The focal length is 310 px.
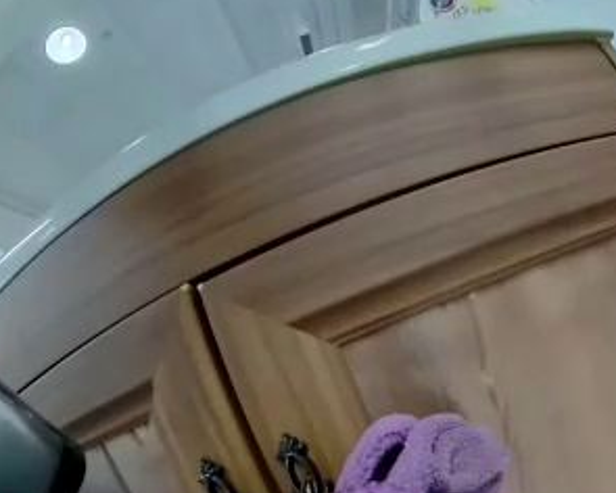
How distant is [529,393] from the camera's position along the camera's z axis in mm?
105

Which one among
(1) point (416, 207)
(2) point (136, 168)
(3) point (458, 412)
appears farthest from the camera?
(2) point (136, 168)

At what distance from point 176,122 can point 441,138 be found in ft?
0.47

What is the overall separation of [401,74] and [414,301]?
12.2cm

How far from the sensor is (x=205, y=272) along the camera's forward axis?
0.15 metres

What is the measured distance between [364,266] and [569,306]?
100mm

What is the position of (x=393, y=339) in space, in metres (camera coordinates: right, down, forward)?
(0.036, 0.039, 0.129)

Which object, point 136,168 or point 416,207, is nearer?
point 416,207

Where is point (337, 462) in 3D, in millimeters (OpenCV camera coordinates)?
(8, 90, 113)

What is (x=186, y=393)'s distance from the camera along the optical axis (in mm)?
139

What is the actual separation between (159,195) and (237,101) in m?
0.06

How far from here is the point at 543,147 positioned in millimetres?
134

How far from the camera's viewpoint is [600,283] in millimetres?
111

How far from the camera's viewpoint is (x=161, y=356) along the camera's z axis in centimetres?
14.8

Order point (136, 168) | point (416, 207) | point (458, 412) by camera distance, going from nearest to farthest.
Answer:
1. point (458, 412)
2. point (416, 207)
3. point (136, 168)

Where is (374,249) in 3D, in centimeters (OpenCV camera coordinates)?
(2.8, 0.1, 13.7)

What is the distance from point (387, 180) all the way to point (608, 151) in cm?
12.3

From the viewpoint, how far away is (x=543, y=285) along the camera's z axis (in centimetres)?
11.8

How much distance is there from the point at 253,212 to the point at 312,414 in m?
0.10

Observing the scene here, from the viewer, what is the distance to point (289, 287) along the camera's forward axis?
0.14 m

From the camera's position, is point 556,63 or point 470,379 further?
point 556,63

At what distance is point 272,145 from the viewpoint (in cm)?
16.7
